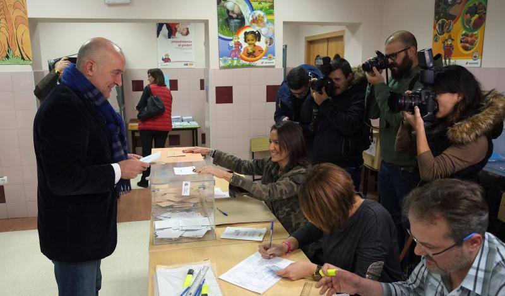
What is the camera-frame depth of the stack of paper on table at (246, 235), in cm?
207.0
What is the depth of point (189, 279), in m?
1.573
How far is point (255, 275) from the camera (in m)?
1.653
